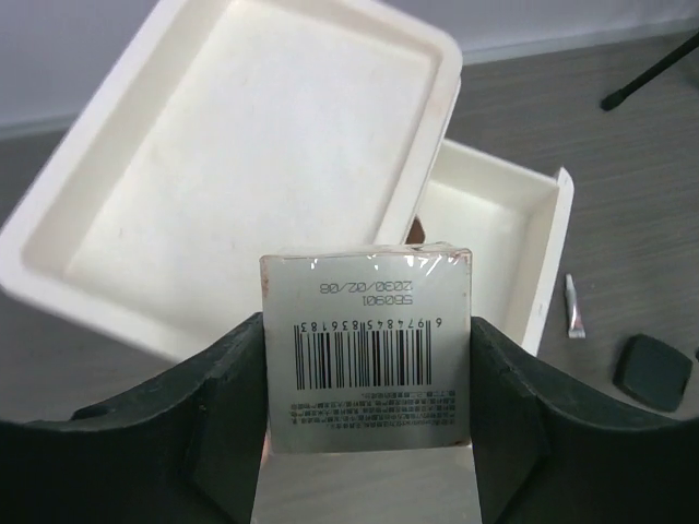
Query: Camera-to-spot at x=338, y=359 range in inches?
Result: 5.1 inches.
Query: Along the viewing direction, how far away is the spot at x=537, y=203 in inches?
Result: 17.6 inches.
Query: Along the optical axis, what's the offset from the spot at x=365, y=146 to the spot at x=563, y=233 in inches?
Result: 3.1 inches.
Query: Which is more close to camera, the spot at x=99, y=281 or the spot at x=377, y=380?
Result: The spot at x=377, y=380.
